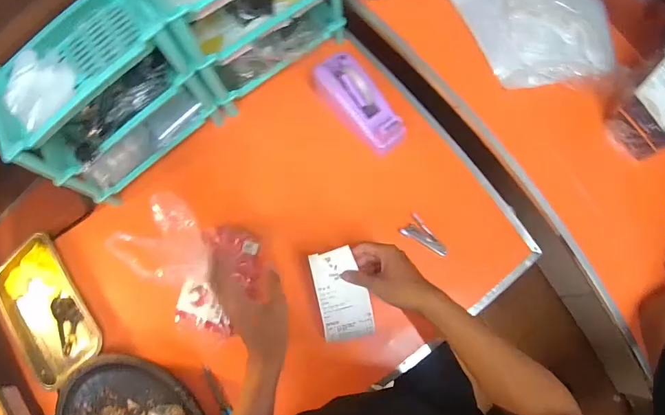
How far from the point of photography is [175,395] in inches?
25.51

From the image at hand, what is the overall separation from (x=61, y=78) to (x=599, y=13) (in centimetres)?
103.1

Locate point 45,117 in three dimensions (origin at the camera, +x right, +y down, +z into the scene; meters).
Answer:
(-0.437, -0.145, 0.532)

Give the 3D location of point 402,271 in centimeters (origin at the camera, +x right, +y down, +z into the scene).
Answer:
(10.0, 9.0, 59.5)

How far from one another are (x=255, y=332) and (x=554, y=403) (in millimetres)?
388

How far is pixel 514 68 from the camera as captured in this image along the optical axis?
72.2 centimetres

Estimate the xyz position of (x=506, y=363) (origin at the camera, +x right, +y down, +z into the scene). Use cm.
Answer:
(21.6, 18.5, 46.0)

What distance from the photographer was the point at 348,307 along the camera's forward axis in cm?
63.7

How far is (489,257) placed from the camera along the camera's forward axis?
844 mm

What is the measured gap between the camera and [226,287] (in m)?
0.531

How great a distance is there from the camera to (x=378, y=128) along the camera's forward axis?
720 millimetres

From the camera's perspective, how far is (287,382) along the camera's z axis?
652 mm

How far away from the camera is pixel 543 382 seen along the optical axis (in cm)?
43.3

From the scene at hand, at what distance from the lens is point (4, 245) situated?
0.779 meters
